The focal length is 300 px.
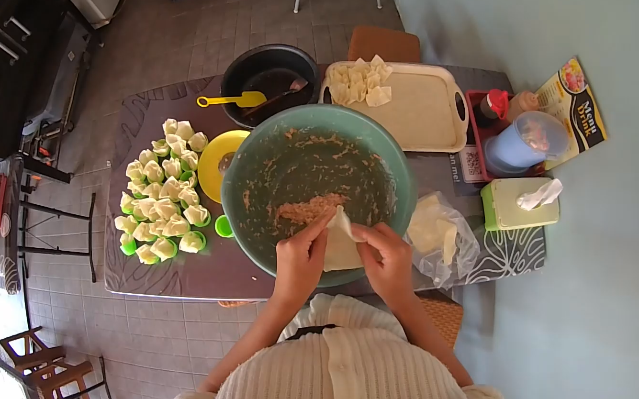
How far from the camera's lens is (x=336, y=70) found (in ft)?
2.305

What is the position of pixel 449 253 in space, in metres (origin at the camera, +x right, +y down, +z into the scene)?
(0.298, 0.121, 0.620)

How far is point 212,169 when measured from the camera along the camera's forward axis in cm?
67.4

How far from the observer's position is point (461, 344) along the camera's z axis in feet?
3.721

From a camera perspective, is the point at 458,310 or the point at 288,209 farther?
the point at 458,310

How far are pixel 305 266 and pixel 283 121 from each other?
1.084 ft

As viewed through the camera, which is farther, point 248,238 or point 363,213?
point 363,213

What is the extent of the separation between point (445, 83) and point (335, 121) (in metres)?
0.378

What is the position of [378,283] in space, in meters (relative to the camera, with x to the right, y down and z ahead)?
(0.074, 0.106, 0.356)

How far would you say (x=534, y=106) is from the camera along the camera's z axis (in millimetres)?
548

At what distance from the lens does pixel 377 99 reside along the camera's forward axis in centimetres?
69.8

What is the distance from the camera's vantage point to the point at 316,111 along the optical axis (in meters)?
0.573

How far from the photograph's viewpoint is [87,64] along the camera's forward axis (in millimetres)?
1606

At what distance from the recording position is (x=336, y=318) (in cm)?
40.3

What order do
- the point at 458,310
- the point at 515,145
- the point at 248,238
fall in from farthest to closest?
1. the point at 458,310
2. the point at 515,145
3. the point at 248,238

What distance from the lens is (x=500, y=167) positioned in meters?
0.642

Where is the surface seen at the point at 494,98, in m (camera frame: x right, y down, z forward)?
(0.431, -0.252, 0.602)

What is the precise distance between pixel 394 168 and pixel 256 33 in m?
1.570

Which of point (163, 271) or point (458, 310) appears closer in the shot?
point (163, 271)

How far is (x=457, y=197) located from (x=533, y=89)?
41.6 cm

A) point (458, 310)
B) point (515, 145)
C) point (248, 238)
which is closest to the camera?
point (248, 238)

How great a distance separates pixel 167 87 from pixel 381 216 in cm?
70.1

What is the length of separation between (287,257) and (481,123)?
0.623 meters
